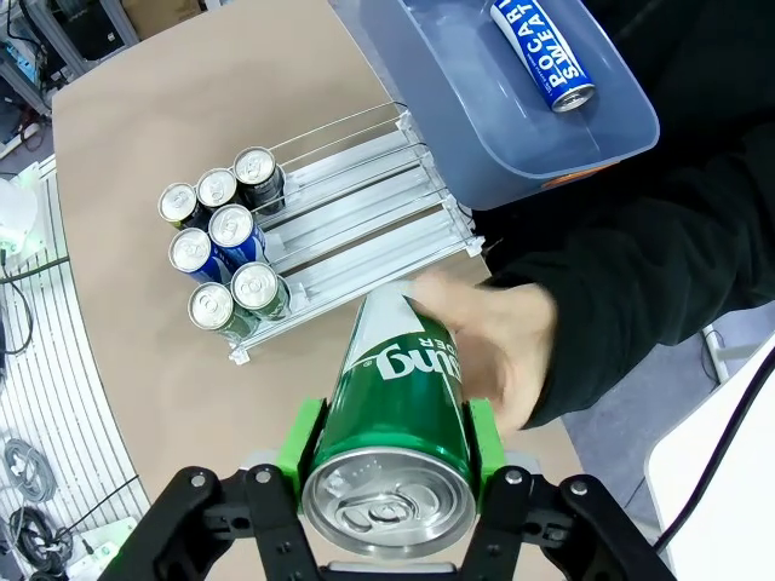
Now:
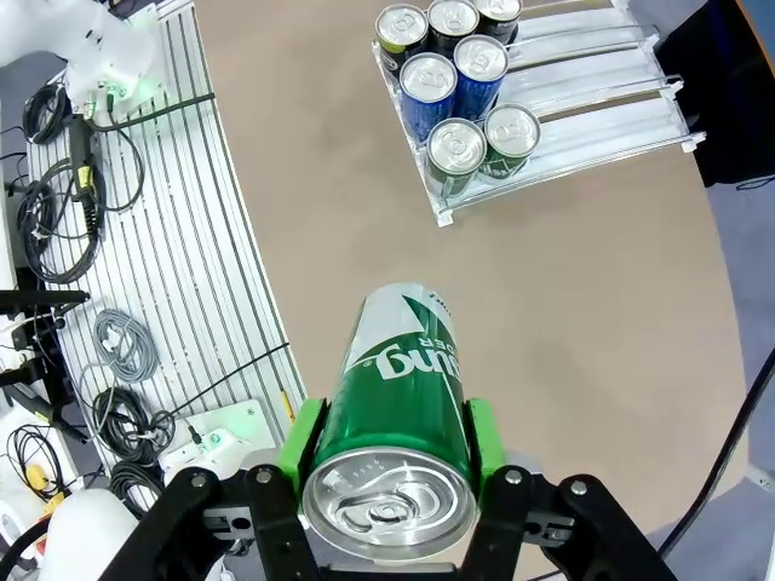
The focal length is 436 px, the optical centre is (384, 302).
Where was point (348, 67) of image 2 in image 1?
[164, 231]
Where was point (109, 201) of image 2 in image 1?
[8, 345]
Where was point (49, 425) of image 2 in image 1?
out of view
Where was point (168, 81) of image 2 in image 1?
[47, 238]
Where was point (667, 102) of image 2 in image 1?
[449, 212]
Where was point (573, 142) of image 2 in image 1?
[351, 272]
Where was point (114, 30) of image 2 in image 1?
[2, 191]
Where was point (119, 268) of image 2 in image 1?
[19, 403]
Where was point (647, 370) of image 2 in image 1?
hidden
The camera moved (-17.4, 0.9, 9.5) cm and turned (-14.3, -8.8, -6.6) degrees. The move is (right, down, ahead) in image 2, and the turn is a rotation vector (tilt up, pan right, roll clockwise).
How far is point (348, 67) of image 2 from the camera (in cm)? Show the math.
In image 1: (164, 231)
Lens distortion: too large to triangulate
Estimated depth ≈ 50.2 cm
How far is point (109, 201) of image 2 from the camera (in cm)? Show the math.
In image 1: (8, 345)
Lens distortion: too large to triangulate
Estimated depth ≈ 68.3 cm
